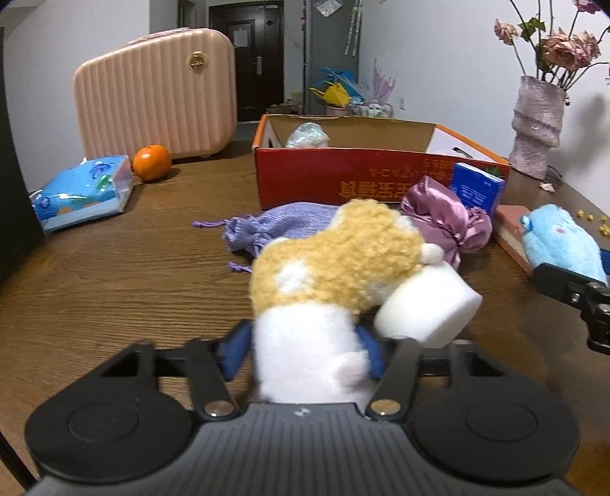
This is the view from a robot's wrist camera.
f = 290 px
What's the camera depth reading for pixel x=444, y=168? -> approximately 289 millimetres
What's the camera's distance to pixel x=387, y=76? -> approximately 1808 millimetres
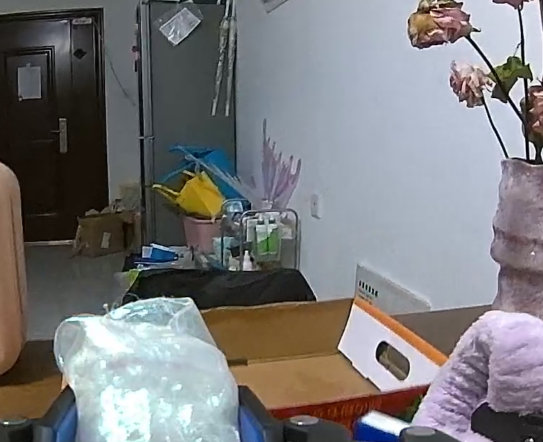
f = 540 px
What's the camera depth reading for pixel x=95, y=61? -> approximately 4502 millimetres
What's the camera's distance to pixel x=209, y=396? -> approximately 123 millimetres
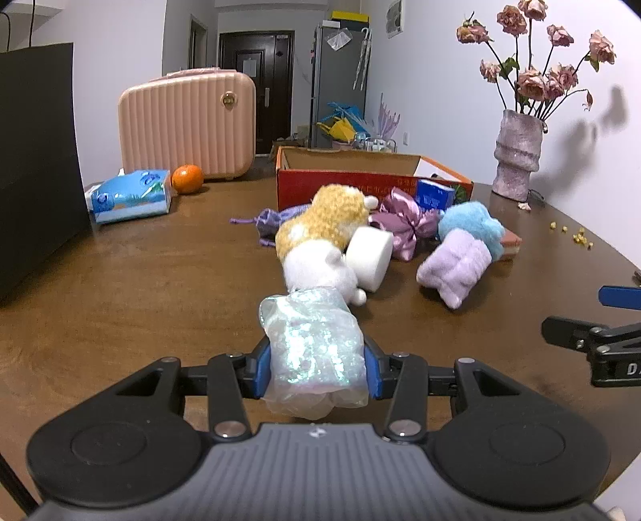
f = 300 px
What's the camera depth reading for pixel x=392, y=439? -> approximately 57 millimetres
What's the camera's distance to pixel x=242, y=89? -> approximately 504 millimetres
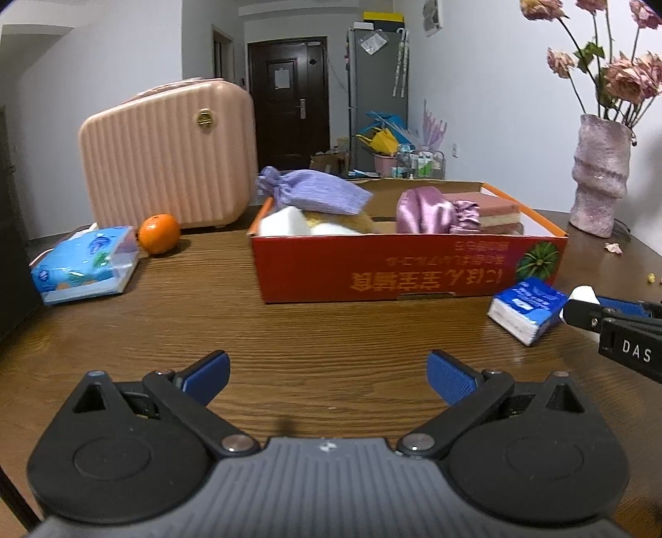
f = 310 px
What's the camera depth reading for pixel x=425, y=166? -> approximately 1780 millimetres
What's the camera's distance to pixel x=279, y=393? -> approximately 203 millimetres
